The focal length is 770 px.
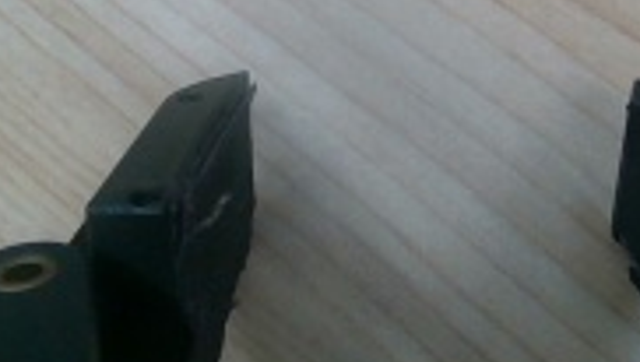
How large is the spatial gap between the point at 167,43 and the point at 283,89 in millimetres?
21

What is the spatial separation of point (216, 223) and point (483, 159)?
0.166ft

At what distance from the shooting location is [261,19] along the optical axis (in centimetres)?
12.6

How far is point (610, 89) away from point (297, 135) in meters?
0.05

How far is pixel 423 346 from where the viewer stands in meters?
0.11

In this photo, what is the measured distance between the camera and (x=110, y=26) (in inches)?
4.97

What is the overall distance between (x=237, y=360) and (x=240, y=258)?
0.046ft

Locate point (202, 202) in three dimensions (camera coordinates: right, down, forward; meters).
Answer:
(-0.011, 0.002, 0.075)

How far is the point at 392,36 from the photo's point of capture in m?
0.12

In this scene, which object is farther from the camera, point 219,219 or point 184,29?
point 184,29

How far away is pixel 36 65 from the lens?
0.406 feet

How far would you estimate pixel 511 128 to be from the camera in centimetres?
11.8

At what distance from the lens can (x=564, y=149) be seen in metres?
0.12

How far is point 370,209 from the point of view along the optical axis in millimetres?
113

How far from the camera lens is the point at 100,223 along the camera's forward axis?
0.07 meters

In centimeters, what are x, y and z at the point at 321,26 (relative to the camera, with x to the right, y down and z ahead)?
(0.0, -2.6, 12.5)

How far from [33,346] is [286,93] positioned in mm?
69

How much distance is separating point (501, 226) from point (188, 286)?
56 mm

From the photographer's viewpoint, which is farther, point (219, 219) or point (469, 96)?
point (469, 96)

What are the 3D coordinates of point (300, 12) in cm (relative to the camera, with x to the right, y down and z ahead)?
(-0.3, -2.8, 12.6)

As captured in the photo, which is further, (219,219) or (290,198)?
(290,198)
